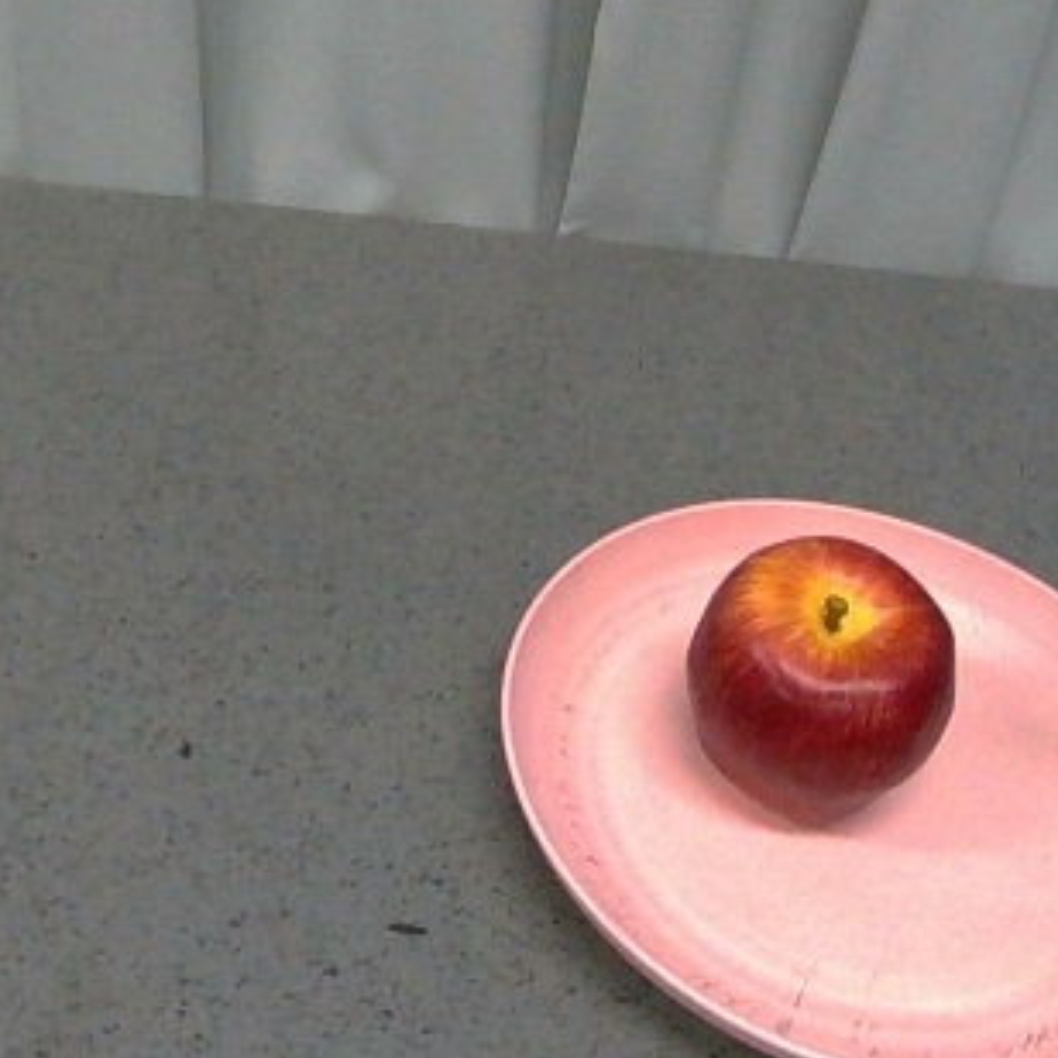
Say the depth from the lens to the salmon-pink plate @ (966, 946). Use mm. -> Roughly 395 millimetres from the viewpoint.
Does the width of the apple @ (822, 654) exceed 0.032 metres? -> yes
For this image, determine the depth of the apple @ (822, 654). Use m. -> Its depth is about 0.397 metres.
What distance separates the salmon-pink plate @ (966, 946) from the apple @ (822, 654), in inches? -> ~3.7 inches
